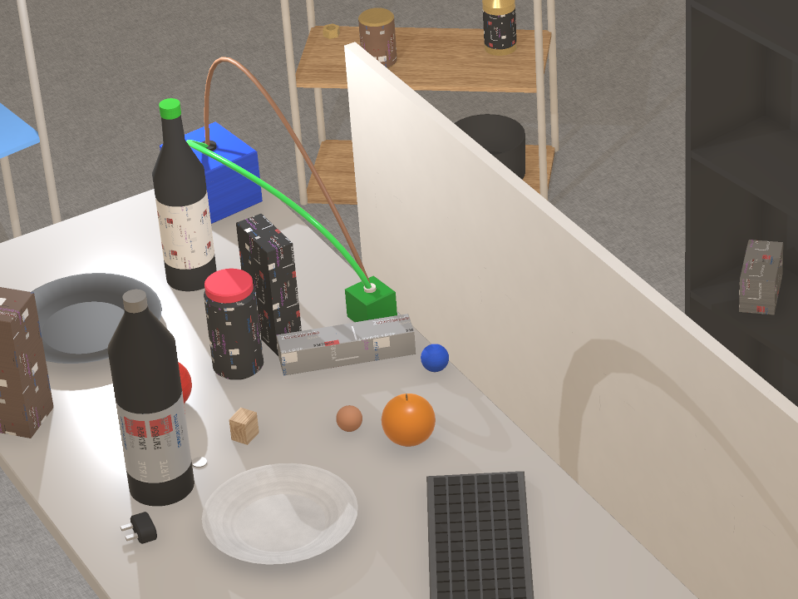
the ball at pixel <435, 358> distance to camera (metres)	3.67
lens-to-spot at <701, 464> distance (metres)	3.61
distance from camera to the jar at pixel <233, 324> (metres)	3.64
distance between the bottle at pixel <182, 206> and the spot at <734, 448> (metres)	0.88
